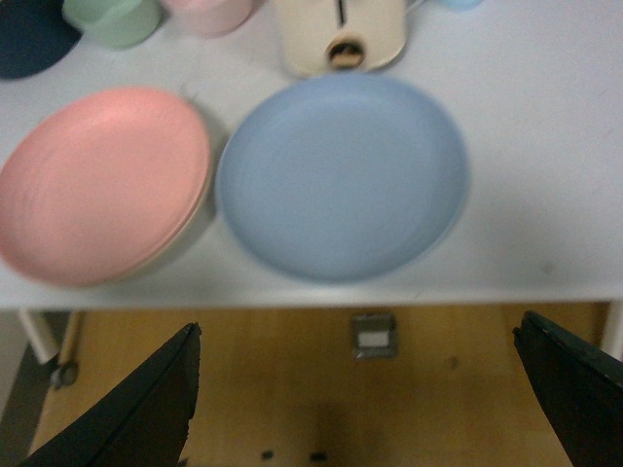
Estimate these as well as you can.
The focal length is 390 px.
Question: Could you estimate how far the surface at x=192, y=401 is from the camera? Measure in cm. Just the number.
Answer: 9.3

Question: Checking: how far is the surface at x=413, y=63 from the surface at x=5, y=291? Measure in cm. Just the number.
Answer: 48.0

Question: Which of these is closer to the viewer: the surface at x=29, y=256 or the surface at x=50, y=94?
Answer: surface at x=29, y=256

